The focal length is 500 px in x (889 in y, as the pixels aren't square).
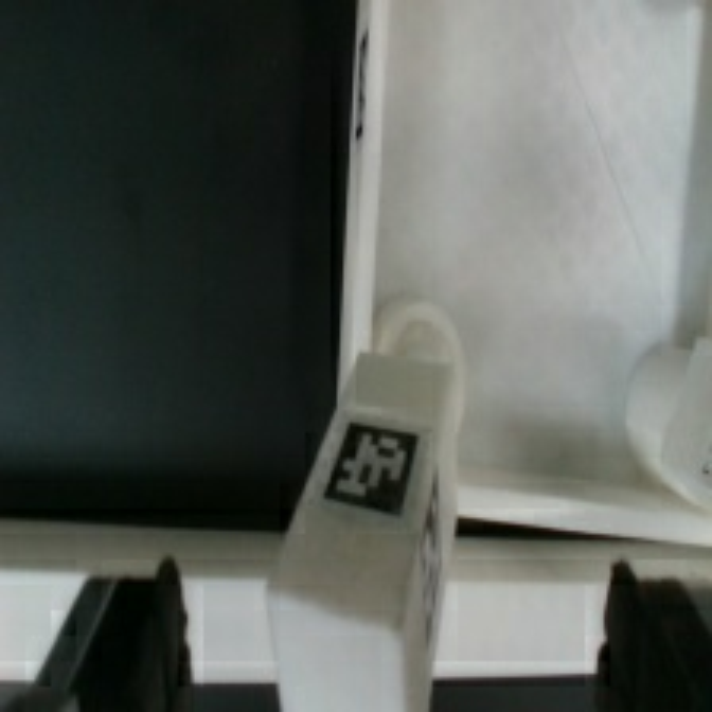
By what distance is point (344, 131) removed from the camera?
7.66 inches

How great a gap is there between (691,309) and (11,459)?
275 mm

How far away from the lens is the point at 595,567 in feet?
0.632

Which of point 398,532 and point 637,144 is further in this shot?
point 637,144

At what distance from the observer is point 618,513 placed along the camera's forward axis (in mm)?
189

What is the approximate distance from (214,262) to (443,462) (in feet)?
0.327

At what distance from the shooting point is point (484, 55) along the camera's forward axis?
200mm

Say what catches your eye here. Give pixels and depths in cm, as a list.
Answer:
- tilted leg [376, 526]: 11.7 cm
- tabletop [526, 255]: 20.7 cm

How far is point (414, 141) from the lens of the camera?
0.648 feet

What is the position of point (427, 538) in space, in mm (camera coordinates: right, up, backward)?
(16, -26, -122)

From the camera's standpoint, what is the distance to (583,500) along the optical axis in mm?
189

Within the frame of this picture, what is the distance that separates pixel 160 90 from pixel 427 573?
13.7cm

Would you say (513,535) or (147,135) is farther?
(513,535)

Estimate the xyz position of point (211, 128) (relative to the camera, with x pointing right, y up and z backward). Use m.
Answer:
(-0.056, 0.046, -0.187)

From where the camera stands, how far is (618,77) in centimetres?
20.8

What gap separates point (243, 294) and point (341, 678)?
0.355 ft

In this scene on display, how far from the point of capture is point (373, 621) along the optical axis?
0.102 meters

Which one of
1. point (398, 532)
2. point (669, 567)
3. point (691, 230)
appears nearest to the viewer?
point (398, 532)
